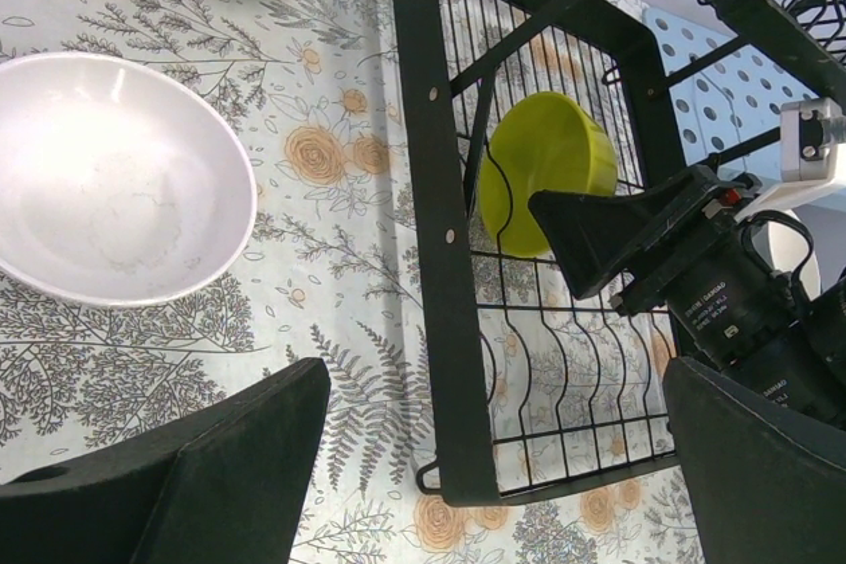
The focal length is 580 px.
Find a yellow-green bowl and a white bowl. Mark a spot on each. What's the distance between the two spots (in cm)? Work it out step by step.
Yellow-green bowl: pixel (549, 145), depth ~ 40.7 cm
White bowl: pixel (96, 181), depth ~ 27.3 cm
Difference across the image ~ 23.2 cm
Depth difference = 40.7 - 27.3 = 13.4 cm
Straight-line distance = sqrt(difference across the image**2 + depth difference**2) = sqrt(23.2**2 + 13.4**2) = 26.8 cm
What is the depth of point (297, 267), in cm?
33.4
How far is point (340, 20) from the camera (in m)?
0.40
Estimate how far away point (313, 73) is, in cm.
37.7
